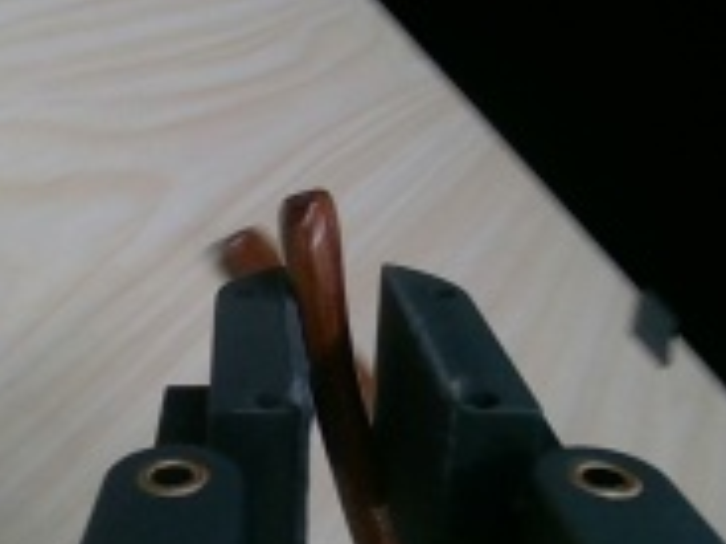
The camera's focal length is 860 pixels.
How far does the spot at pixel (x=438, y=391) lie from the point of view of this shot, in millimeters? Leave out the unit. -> 81
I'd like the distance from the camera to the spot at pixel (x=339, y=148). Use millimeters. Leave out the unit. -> 287
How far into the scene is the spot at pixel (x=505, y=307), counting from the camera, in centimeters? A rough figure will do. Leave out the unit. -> 30
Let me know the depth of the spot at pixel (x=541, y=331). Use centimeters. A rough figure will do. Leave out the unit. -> 31
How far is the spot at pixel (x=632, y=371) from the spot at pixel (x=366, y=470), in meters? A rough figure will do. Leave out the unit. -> 0.26
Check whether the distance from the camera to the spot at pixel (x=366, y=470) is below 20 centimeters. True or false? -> true
